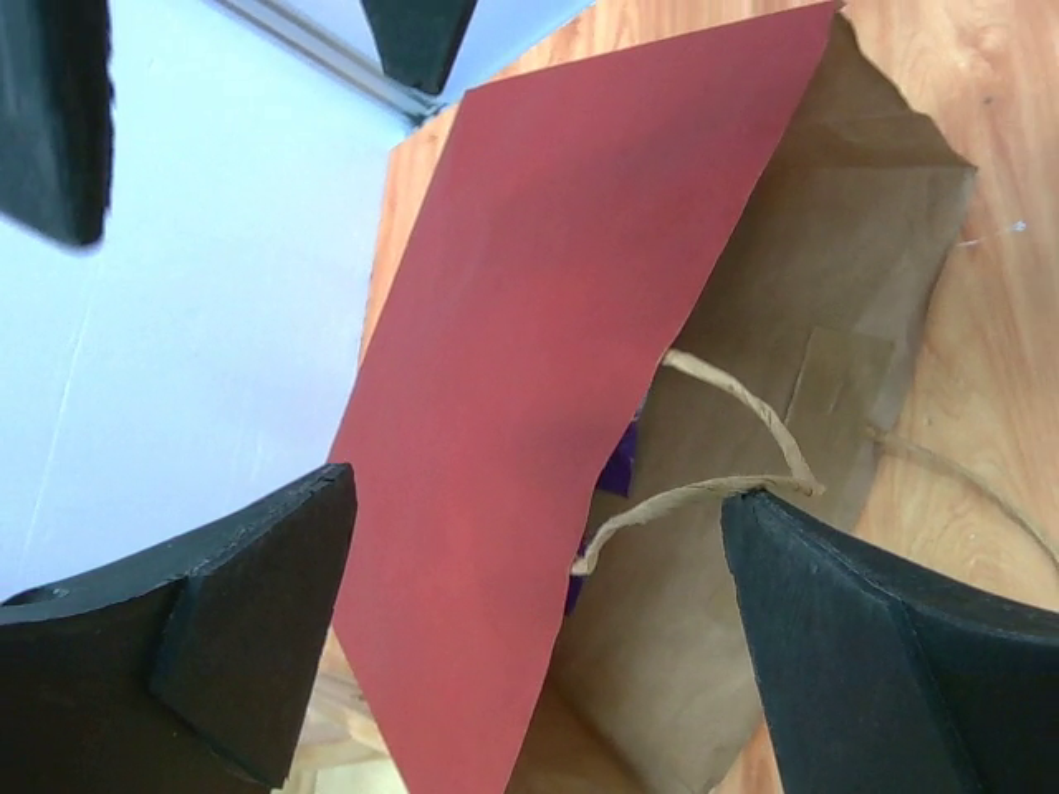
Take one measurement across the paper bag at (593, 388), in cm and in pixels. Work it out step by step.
Actual size ≈ 28.1 cm
Edges: (385, 310), (865, 490)
Apparent size = √((865 − 385)² + (490 − 310)²) = 513 px
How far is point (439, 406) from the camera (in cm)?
30.4
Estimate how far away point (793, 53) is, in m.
0.200
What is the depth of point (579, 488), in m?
0.206
